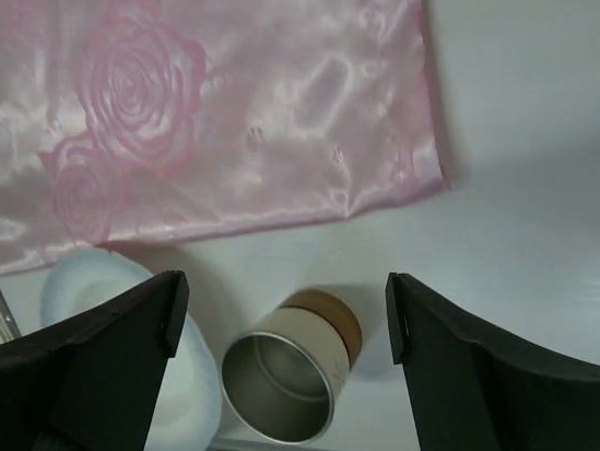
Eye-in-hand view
is pixel <185, 363> nearer to camera compared to pixel <571, 201>
Answer in JSON. Answer: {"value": false}
Nearer to camera: pixel <24, 83>, or pixel <447, 8>? Answer in JSON. Answer: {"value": "pixel <447, 8>"}
Is pixel <75, 334> or is pixel <376, 89> the farther one from the camera? Answer in JSON. Answer: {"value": "pixel <376, 89>"}
So how far is pixel <376, 89> from pixel <571, 201>, in cm? Answer in JSON. Answer: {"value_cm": 12.8}
Pixel <543, 139> closer than 50 cm to the lens? Answer in JSON. Answer: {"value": true}
How far apart, point to point, are pixel <75, 334> and pixel <185, 363>, in cm? Answer in JSON. Answer: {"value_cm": 33.2}
